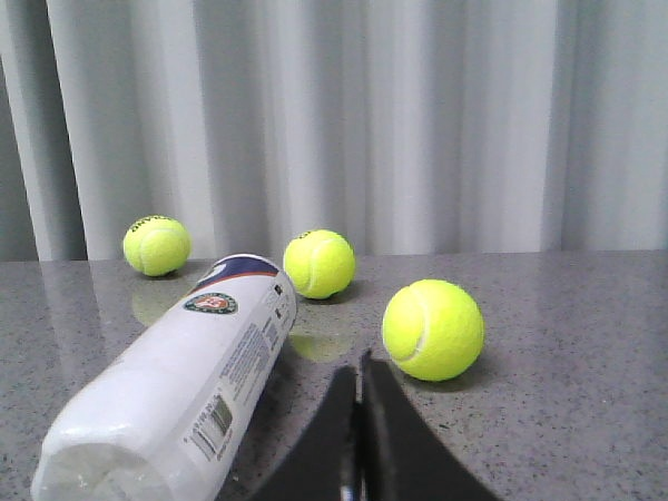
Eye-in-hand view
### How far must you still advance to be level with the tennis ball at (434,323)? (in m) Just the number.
0.200

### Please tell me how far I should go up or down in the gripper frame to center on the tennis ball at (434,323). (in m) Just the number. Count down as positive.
0.085

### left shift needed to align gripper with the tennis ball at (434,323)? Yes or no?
no

